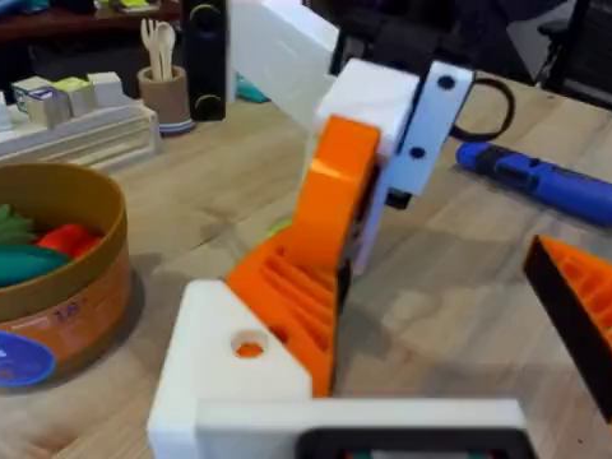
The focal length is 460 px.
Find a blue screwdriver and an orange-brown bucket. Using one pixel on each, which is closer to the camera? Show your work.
Blue screwdriver: at (569, 190), depth: about 50.9 cm
Orange-brown bucket: at (24, 332), depth: about 26.4 cm
Comparison: 26.4 < 50.9
Closer to the camera: orange-brown bucket
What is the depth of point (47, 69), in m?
2.892
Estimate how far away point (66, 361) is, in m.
0.301
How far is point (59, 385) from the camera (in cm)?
30.9
